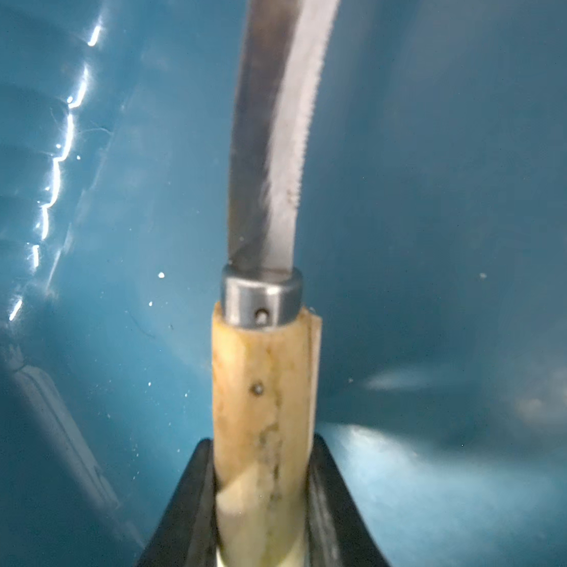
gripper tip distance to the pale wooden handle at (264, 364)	4.4 centimeters
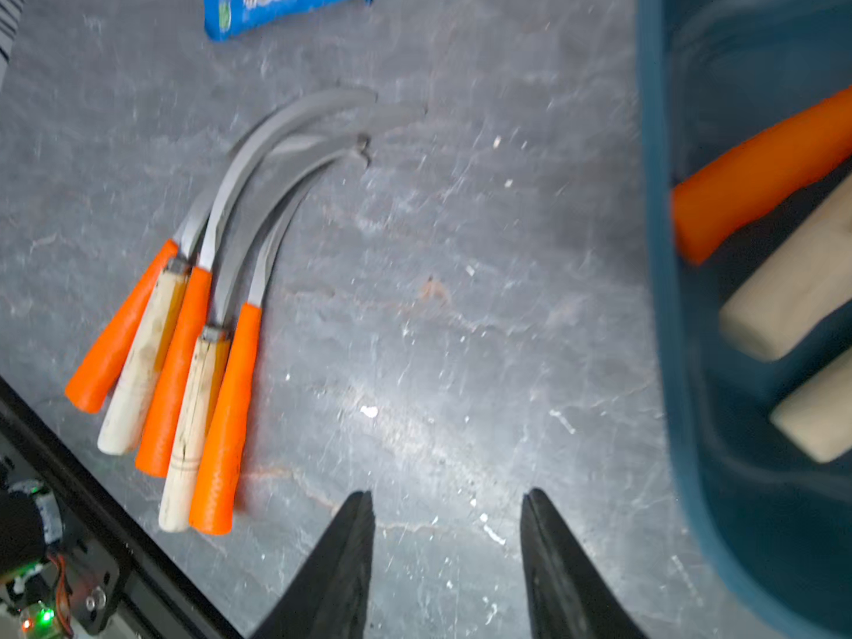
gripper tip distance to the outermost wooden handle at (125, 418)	29.5 centimeters
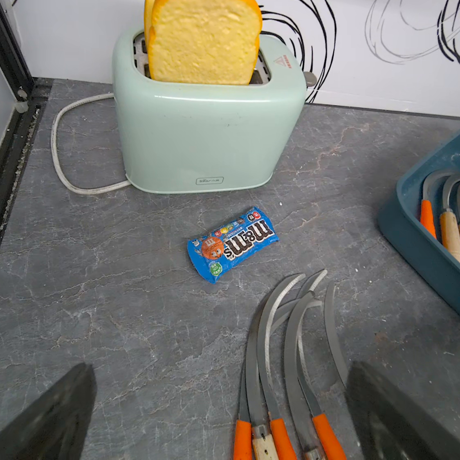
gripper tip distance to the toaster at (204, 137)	25.6 centimeters
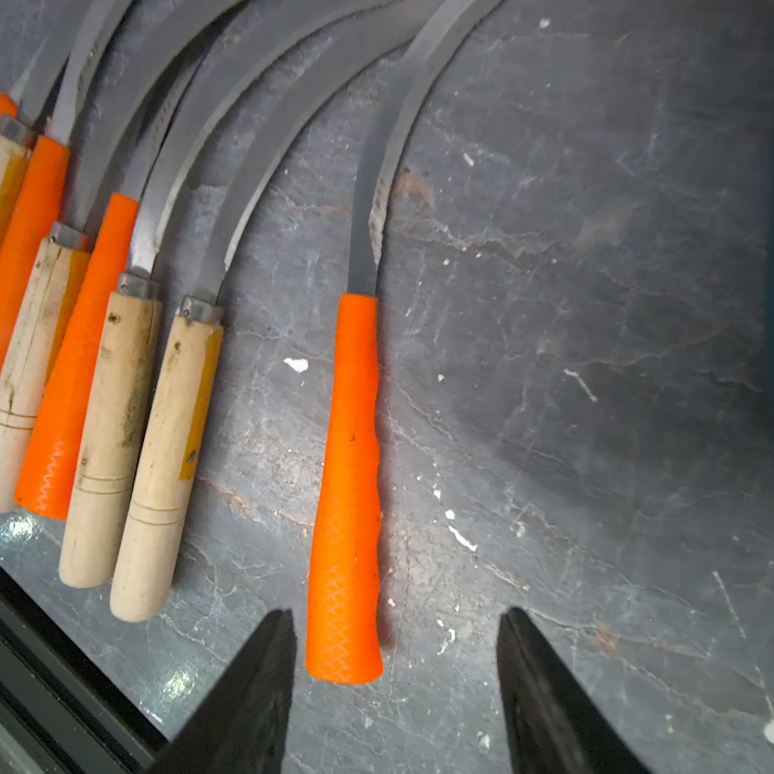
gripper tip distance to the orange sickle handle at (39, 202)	24.2 centimeters
